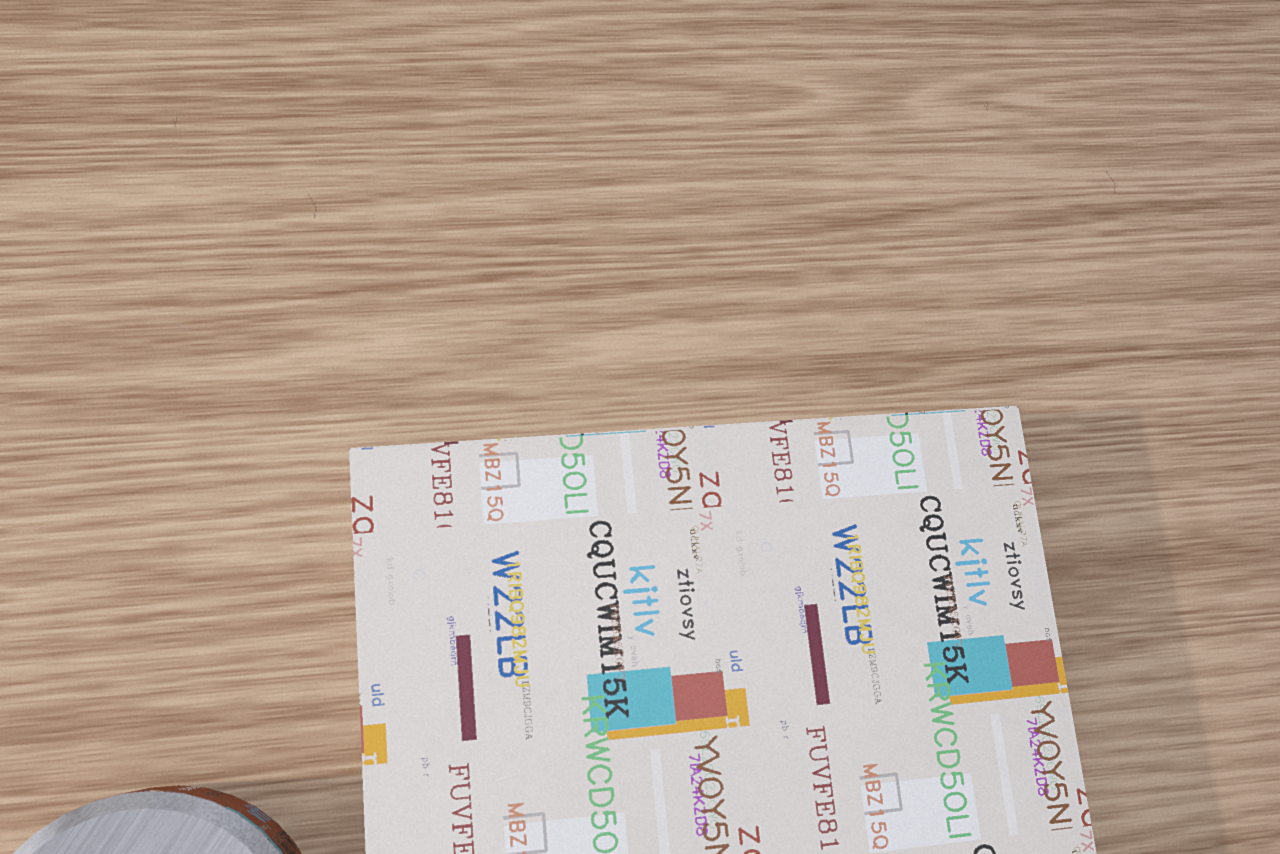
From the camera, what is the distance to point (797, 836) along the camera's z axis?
0.327 metres

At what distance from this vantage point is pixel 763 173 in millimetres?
403

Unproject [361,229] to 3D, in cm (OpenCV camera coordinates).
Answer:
(-9.0, -6.4, 37.9)

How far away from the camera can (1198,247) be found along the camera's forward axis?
0.418 metres

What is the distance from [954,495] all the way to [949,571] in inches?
0.92

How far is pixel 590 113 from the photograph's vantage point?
40.0 cm

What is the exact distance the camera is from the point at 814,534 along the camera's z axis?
34.8 cm

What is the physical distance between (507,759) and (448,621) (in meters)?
0.041

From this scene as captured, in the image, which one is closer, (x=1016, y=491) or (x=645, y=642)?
(x=645, y=642)

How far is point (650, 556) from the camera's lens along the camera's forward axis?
34.0cm

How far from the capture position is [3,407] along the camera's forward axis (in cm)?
35.1

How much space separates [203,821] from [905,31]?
0.342 metres

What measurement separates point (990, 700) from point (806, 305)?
13.8 cm

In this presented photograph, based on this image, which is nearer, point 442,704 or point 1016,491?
point 442,704

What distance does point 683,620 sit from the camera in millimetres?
337

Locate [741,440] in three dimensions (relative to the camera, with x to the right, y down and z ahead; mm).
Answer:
(30, 4, 352)

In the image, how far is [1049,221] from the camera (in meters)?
0.413

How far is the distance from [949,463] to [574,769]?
5.67 inches

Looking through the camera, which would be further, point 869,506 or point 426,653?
point 869,506

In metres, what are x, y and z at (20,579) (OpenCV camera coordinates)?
(-0.179, 0.044, 0.340)

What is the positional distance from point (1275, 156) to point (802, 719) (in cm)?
27.8
